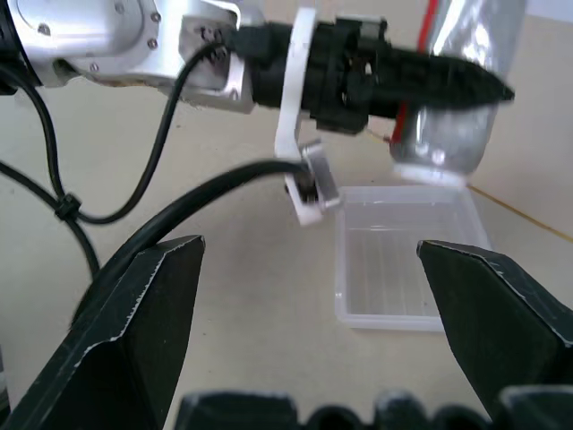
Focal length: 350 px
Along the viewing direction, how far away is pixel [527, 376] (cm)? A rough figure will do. 6
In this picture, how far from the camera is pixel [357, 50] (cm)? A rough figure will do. 17
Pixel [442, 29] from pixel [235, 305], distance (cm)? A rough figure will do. 21
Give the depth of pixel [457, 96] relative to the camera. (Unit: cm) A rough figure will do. 16
